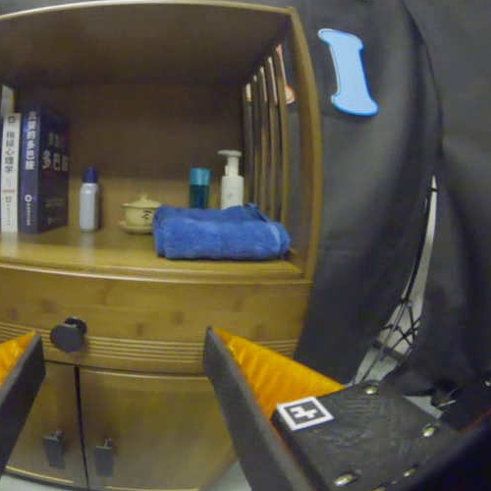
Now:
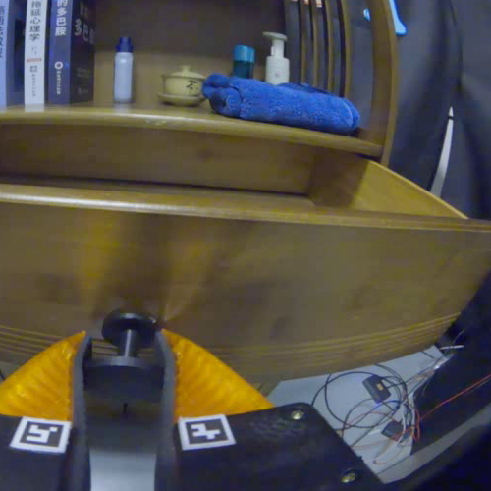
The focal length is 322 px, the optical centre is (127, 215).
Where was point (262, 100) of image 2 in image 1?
[183, 242]
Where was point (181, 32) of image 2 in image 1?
[145, 157]
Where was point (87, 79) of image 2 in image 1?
[59, 206]
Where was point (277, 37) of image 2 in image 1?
[231, 154]
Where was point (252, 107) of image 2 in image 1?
[174, 249]
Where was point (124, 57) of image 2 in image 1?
[88, 188]
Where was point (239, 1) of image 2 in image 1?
[200, 119]
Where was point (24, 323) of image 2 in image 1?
out of view
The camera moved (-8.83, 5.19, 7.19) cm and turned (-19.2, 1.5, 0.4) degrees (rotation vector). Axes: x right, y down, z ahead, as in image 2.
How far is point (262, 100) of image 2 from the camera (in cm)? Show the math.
Match in image 1: (183, 242)
Lens distortion: too large to triangulate
Depth ≈ 31.3 cm
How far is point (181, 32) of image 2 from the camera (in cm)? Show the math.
Match in image 1: (145, 157)
Lens distortion: too large to triangulate
Depth ≈ 54.6 cm
